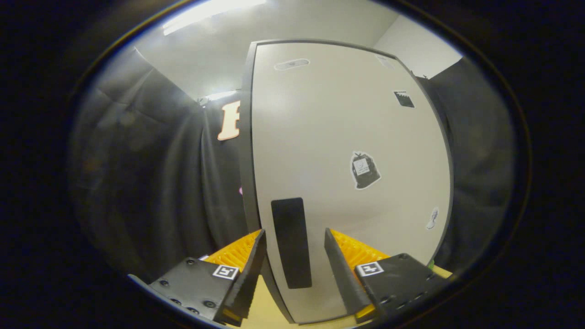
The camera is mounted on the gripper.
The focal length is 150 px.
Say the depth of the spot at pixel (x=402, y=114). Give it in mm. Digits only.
171
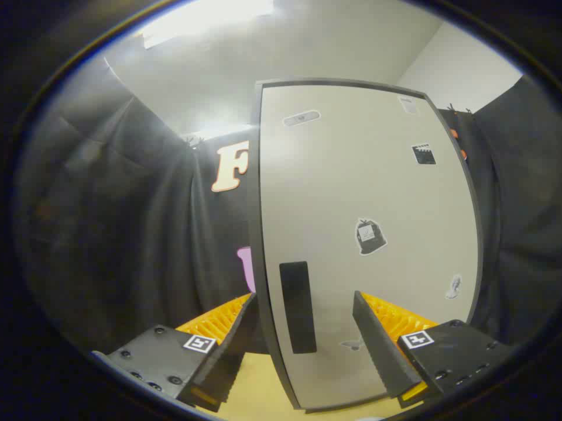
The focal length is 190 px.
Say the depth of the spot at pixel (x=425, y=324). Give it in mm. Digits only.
63
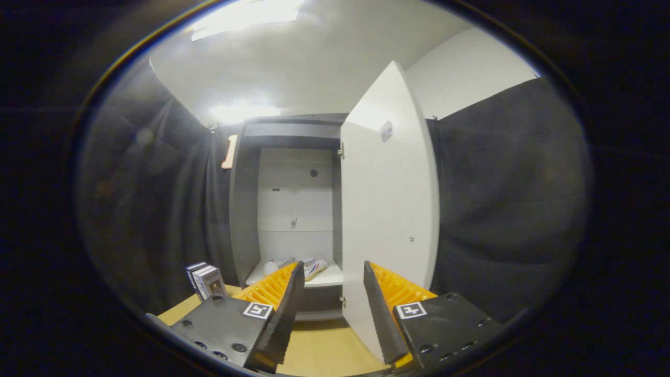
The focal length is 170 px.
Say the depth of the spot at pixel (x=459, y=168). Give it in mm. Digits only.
846
